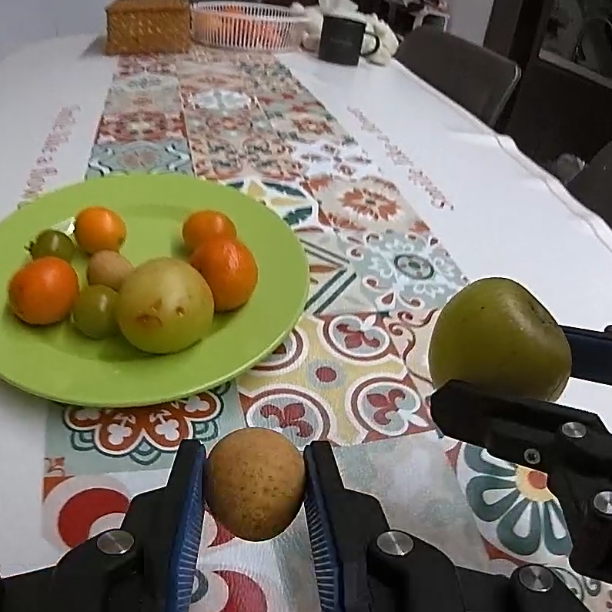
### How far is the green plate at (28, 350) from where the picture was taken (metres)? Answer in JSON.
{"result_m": 0.229}

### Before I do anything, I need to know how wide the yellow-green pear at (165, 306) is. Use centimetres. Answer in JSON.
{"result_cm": 5.0}

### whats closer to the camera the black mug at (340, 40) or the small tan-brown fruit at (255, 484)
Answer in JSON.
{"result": "small tan-brown fruit"}

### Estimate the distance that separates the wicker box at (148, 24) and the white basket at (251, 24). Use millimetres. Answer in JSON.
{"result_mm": 197}

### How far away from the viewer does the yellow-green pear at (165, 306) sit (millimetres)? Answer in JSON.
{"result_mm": 218}

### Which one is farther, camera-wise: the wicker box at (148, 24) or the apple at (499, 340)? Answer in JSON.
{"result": "wicker box"}

